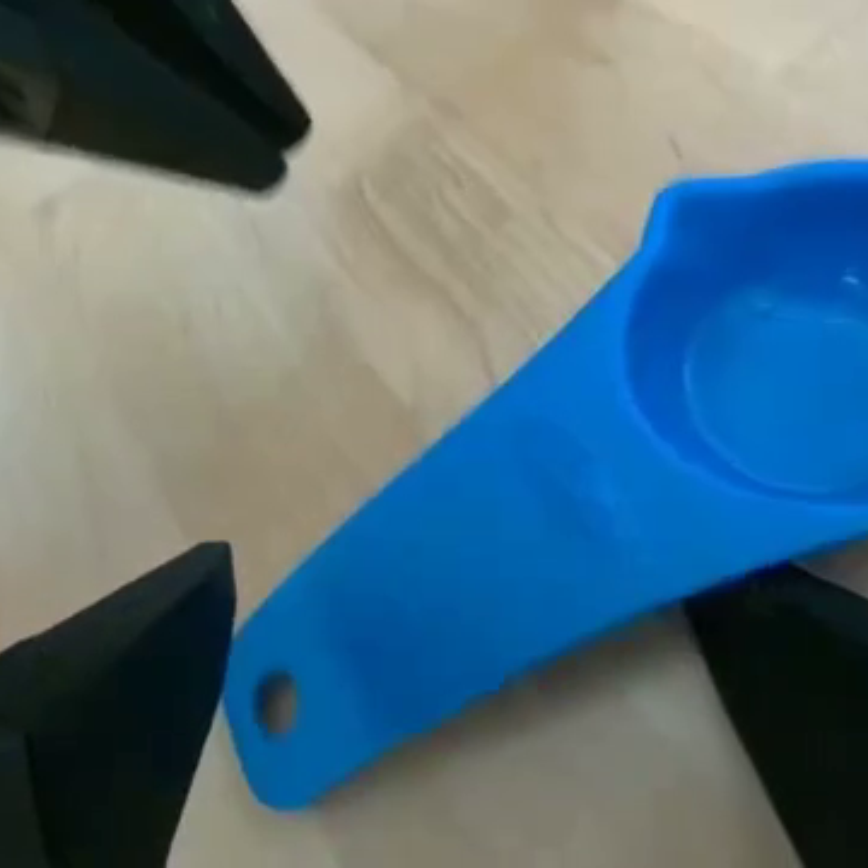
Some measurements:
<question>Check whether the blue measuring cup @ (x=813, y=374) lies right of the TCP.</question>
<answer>yes</answer>
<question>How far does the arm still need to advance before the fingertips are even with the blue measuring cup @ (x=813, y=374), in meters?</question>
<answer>0.006</answer>
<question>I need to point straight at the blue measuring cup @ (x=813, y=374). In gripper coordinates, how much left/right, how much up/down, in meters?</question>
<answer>0.047 right, then 0.027 up</answer>
